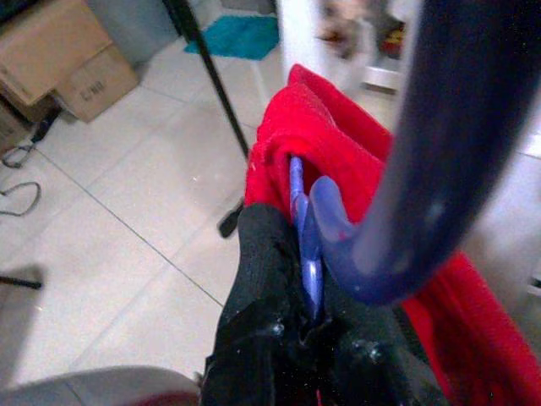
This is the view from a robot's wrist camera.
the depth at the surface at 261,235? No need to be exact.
~7 centimetres
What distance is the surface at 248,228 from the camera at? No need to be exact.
~8 centimetres
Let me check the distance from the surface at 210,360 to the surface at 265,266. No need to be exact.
~2 centimetres
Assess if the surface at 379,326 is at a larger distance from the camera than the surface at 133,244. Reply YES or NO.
NO
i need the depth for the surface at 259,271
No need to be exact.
~7 centimetres
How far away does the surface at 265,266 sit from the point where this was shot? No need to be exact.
~7 centimetres
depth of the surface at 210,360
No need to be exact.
~6 centimetres
